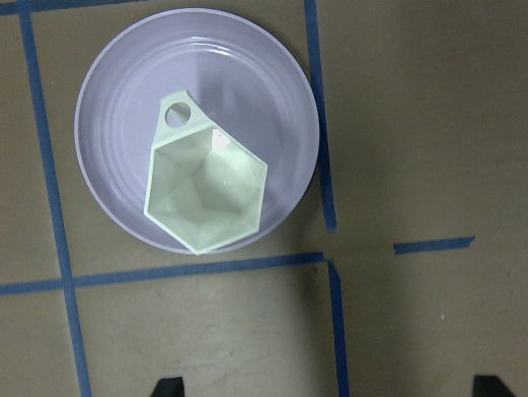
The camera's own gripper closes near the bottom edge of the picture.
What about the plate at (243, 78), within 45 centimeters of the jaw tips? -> Yes.
